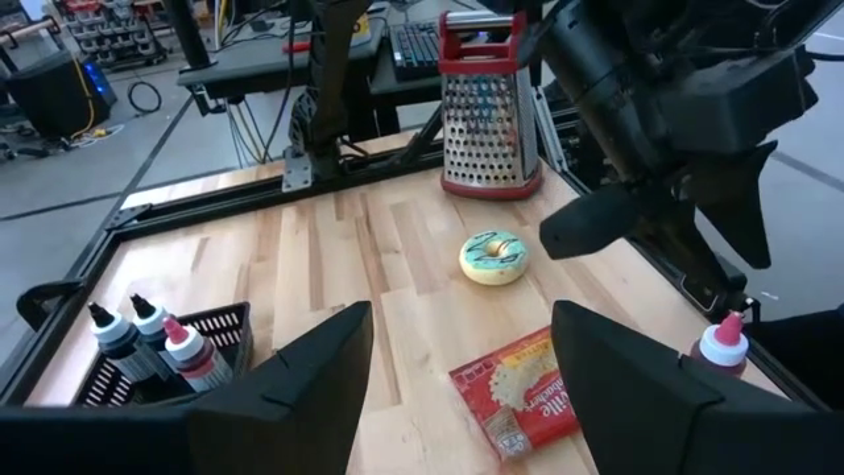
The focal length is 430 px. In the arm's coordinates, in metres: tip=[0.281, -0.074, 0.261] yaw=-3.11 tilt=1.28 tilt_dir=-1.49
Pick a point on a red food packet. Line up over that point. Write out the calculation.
Red food packet: at (511, 388)
Where the gripper would land: below the image
Gap right in the image ≈ 0.030 m
Gap up in the image ≈ 0.150 m
Image right, in the arm's axes = (cos(yaw), sin(yaw)) = (cos(-3.11), sin(-3.11)) = (-1.000, -0.032)
Image up, in the arm's axes = (-sin(yaw), cos(yaw)) = (0.032, -1.000)
Move = gap right * image right + gap up * image up = 0.030 * (-1.000, -0.032) + 0.150 * (0.032, -1.000) = (-0.025, -0.151) m
Target = tip + move = (0.281, -0.074) + (-0.025, -0.151) = (0.256, -0.225) m
Distance to move = sqrt((-0.025)^2 + (-0.151)^2) = 0.153 m
Lined up before moving (within 0.02 m)? 0.153 >= 0.02, so no
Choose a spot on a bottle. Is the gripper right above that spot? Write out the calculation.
Bottle: at (203, 367)
Where the gripper would land: below the image
Gap right in the image ≈ -0.243 m
Gap up in the image ≈ 0.162 m
Image right, in the arm's axes = (cos(yaw), sin(yaw)) = (cos(-3.11), sin(-3.11)) = (-1.000, -0.032)
Image up, in the arm's axes = (-sin(yaw), cos(yaw)) = (0.032, -1.000)
Move = gap right * image right + gap up * image up = -0.243 * (-1.000, -0.032) + 0.162 * (0.032, -1.000) = (0.248, -0.154) m
Target = tip + move = (0.281, -0.074) + (0.248, -0.154) = (0.529, -0.228) m
Distance to move = sqrt(0.248^2 + (-0.154)^2) = 0.292 m
Lined up (within 0.02 m)? 0.292 >= 0.02, so no
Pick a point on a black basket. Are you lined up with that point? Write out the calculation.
Black basket: at (220, 323)
Where the gripper would land: below the image
Gap right in the image ≈ -0.272 m
Gap up in the image ≈ 0.243 m
Image right, in the arm's axes = (cos(yaw), sin(yaw)) = (cos(-3.11), sin(-3.11)) = (-1.000, -0.032)
Image up, in the arm's axes = (-sin(yaw), cos(yaw)) = (0.032, -1.000)
Move = gap right * image right + gap up * image up = -0.272 * (-1.000, -0.032) + 0.243 * (0.032, -1.000) = (0.280, -0.234) m
Target = tip + move = (0.281, -0.074) + (0.280, -0.234) = (0.561, -0.308) m
Distance to move = sqrt(0.280^2 + (-0.234)^2) = 0.365 m
Lined up (within 0.02 m)? 0.365 >= 0.02, so no
